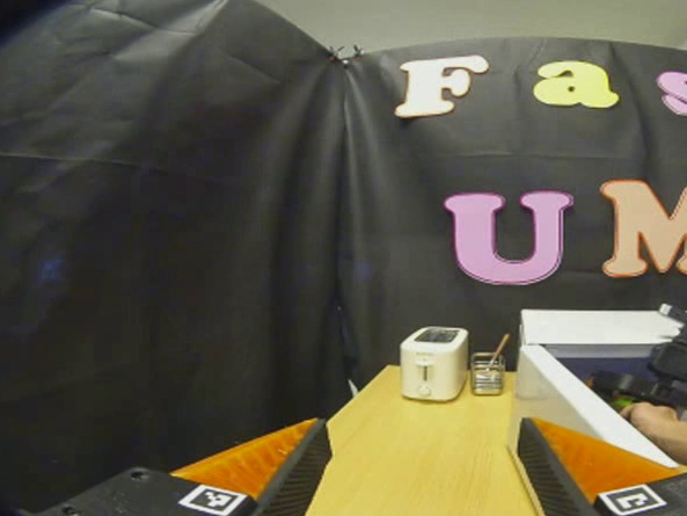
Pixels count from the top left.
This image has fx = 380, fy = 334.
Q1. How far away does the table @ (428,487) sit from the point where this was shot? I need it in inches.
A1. Approx. 17.5 inches.

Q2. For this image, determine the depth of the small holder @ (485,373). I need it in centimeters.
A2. Approx. 76.8 centimeters.

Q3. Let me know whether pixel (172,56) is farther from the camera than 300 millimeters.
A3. Yes.

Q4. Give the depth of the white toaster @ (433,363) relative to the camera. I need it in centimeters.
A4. Approx. 70.2 centimeters.

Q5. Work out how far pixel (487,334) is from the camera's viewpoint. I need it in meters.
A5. Approx. 0.868 meters.

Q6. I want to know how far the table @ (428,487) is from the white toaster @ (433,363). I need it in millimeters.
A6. Approx. 305 millimeters.

